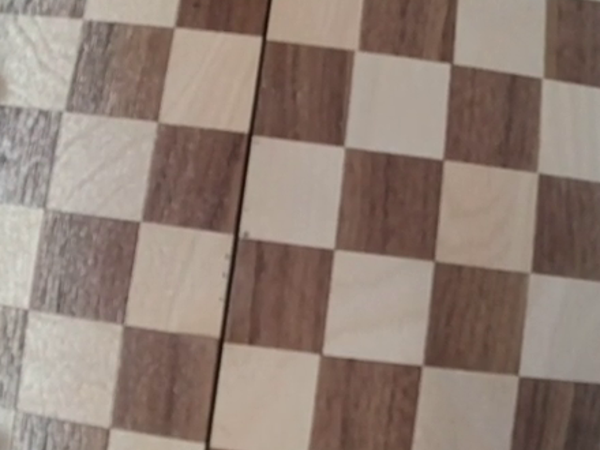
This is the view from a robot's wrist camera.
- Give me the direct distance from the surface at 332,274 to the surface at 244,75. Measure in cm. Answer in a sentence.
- The distance from the surface at 332,274 to the surface at 244,75 is 6.5 cm.
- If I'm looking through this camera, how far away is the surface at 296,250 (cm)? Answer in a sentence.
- From where the picture was taken, the surface at 296,250 is about 20.3 cm away.
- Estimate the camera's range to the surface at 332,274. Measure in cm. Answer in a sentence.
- Judging by eye, the surface at 332,274 is 20.2 cm from the camera.
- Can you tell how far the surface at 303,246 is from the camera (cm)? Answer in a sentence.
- In this image, the depth of the surface at 303,246 is roughly 20.3 cm.
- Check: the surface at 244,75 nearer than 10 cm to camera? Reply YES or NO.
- NO
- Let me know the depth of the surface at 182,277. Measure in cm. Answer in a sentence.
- Relative to the camera, the surface at 182,277 sits at a depth of 20.1 cm.
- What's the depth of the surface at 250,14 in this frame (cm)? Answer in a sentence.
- In this image, the depth of the surface at 250,14 is roughly 21.0 cm.
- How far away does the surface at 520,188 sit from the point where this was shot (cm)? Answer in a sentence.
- Seen from the camera, the surface at 520,188 lies at a depth of 20.8 cm.
